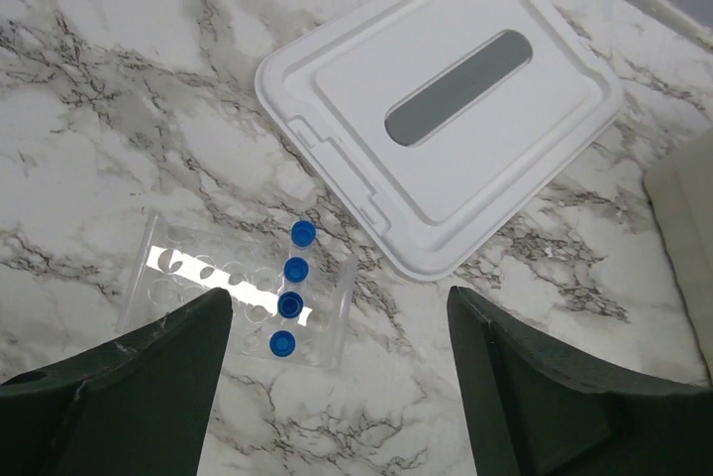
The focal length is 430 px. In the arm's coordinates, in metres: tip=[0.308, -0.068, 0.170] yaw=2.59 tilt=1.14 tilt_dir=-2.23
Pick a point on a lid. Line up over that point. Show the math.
Lid: pixel (415, 96)
Where the gripper would land: (297, 327)
Gap right in the image ≈ 0.086 m
Gap up in the image ≈ 0.181 m
Image right, in the arm's axes = (cos(yaw), sin(yaw)) = (cos(2.59), sin(2.59)) = (-0.852, 0.524)
Image up, in the arm's axes = (-sin(yaw), cos(yaw)) = (-0.524, -0.852)
Move = gap right * image right + gap up * image up = 0.086 * (-0.852, 0.524) + 0.181 * (-0.524, -0.852) = (-0.168, -0.109) m
New position = tip + move = (0.308, -0.068) + (-0.168, -0.109) = (0.140, -0.177) m
Distance to move = sqrt((-0.168)^2 + (-0.109)^2) = 0.200 m
Already lined up (within 0.02 m)? 0.200 >= 0.02, so no
